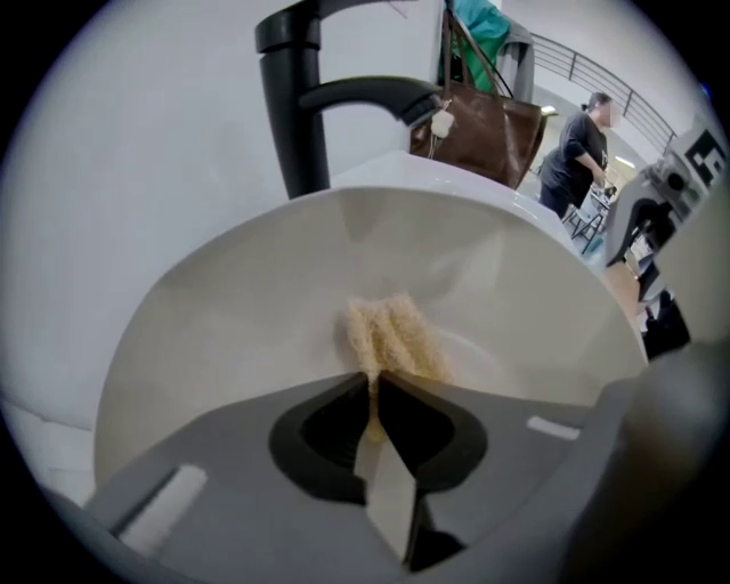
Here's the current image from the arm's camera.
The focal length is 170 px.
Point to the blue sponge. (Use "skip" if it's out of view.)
skip

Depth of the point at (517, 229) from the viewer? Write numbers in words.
One hundred four millimetres.

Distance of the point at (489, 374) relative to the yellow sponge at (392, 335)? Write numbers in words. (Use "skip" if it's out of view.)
Ninety-one millimetres.

